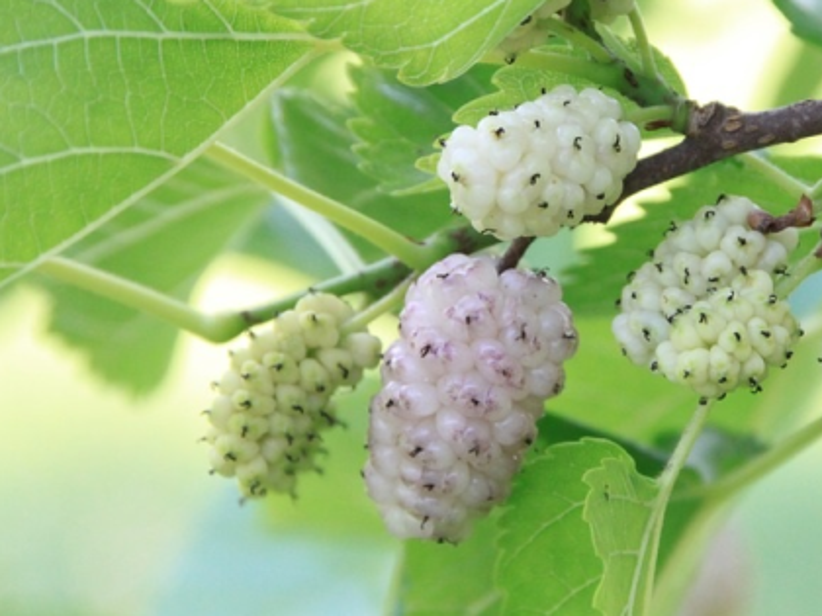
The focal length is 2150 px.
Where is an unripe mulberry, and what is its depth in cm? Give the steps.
Pixel: (462, 394)
Edges: (408, 536), (511, 270)
Size in pixels = √((511 − 408)² + (536 − 270)²) = 285 px
Physical size ≈ 2.4 cm
Depth = focal length × physical size / size in pixels = 2150 × 2.4 / 285 = 18.1 cm
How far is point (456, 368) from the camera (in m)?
0.182
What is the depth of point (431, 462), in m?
0.184
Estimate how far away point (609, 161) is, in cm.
17.2
